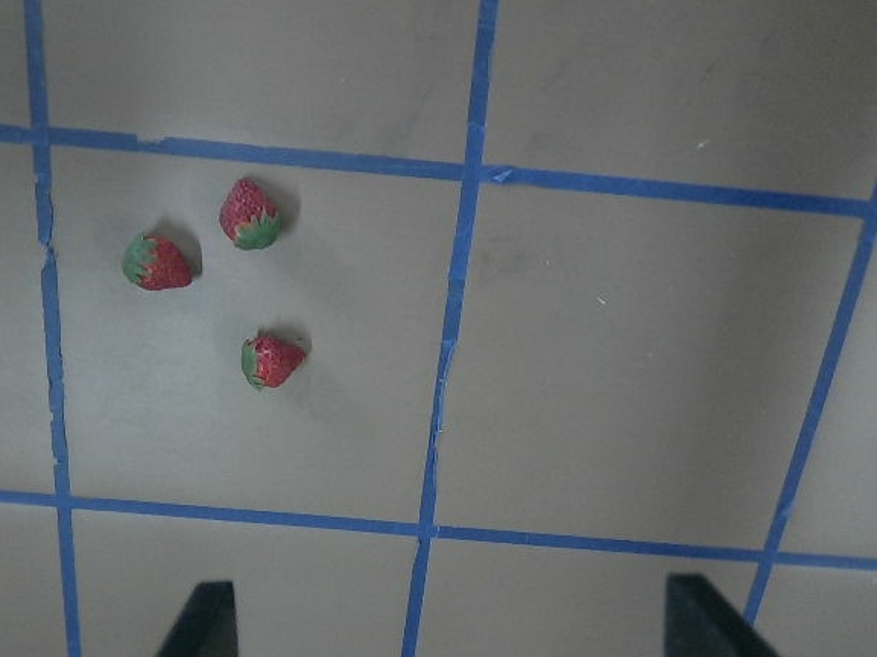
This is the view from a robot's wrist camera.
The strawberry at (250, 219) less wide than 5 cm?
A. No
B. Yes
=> B. Yes
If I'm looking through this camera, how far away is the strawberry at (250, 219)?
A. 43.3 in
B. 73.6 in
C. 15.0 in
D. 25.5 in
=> C. 15.0 in
